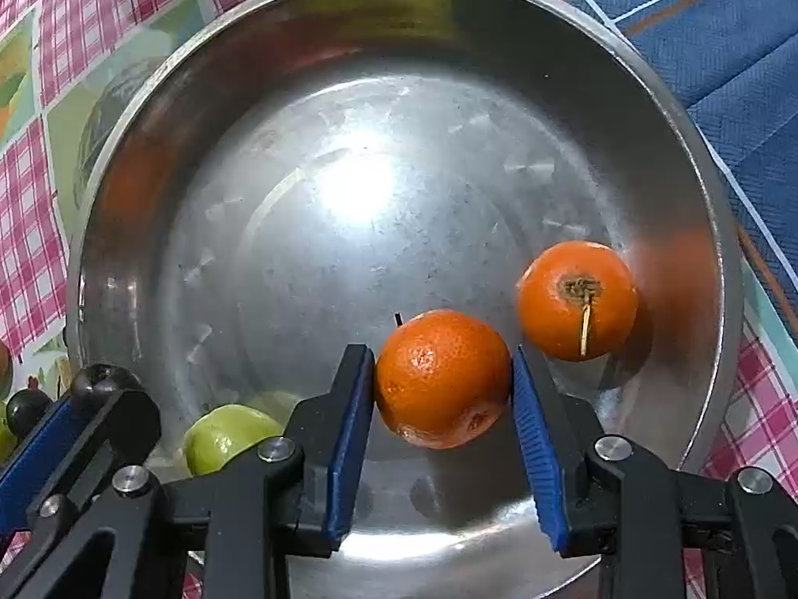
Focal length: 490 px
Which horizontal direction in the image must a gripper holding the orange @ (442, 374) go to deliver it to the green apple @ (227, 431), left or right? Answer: left
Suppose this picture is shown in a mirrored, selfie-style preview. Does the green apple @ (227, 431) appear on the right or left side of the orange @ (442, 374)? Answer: right
